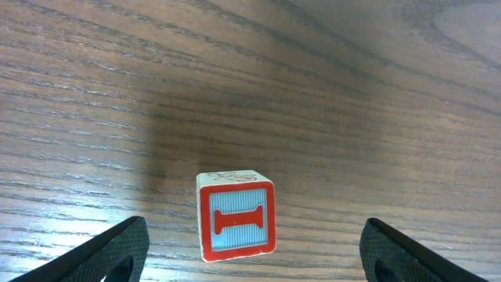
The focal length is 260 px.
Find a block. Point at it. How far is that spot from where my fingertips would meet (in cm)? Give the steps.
Where the fingertips would meet: at (250, 231), depth ≈ 9.5 cm
Block: at (236, 193), depth ≈ 9.7 cm
Forward = object depth - fingertip depth = 9.7 - 9.5 = 0.2 cm
Right of the fingertips ≈ -0.5 cm
Down from the fingertips ≈ -1.4 cm
Straight-line distance = √(forward² + right² + down²) = √(0.2² + (-0.5)² + (-1.4)²) = 1.5 cm
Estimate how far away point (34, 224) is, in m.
0.11
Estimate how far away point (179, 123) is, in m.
0.12
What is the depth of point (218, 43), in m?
0.13
